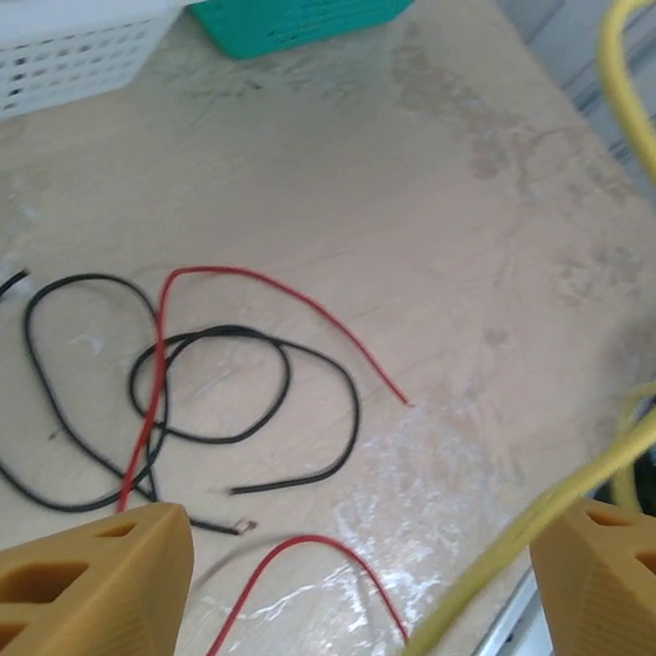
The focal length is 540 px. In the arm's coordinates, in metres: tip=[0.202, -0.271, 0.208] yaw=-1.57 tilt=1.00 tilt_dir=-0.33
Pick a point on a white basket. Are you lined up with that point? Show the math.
White basket: pixel (15, 58)
Spot straight below the gripper: (165, 562)
Error right in the image ~ -0.107 m
Error up in the image ~ 0.190 m
Image right, in the arm's axes = (cos(yaw), sin(yaw)) = (cos(-1.57), sin(-1.57)) = (0.001, -1.000)
Image up, in the arm's axes = (-sin(yaw), cos(yaw)) = (1.000, 0.001)
Move = error right * image right + error up * image up = -0.107 * (0.001, -1.000) + 0.190 * (1.000, 0.001) = (0.190, 0.107) m
New position = tip + move = (0.202, -0.271) + (0.190, 0.107) = (0.392, -0.164) m
Distance to move = sqrt(0.190**2 + 0.107**2) = 0.218 m
Lined up (within 0.02 m)? 0.218 >= 0.02, so no
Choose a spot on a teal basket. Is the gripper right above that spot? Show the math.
Teal basket: pixel (249, 28)
Spot straight below the gripper: (165, 562)
Error right in the image ~ -0.007 m, after correcting for the viewing angle (in raw pixels, the point is right of the landing spot)
Error up in the image ~ 0.316 m
Image right, in the arm's axes = (cos(yaw), sin(yaw)) = (cos(-1.57), sin(-1.57)) = (0.001, -1.000)
Image up, in the arm's axes = (-sin(yaw), cos(yaw)) = (1.000, 0.001)
Move = error right * image right + error up * image up = -0.007 * (0.001, -1.000) + 0.316 * (1.000, 0.001) = (0.316, 0.007) m
New position = tip + move = (0.202, -0.271) + (0.316, 0.007) = (0.518, -0.264) m
Distance to move = sqrt(0.316**2 + 0.007**2) = 0.316 m
Lined up (within 0.02 m)? 0.316 >= 0.02, so no
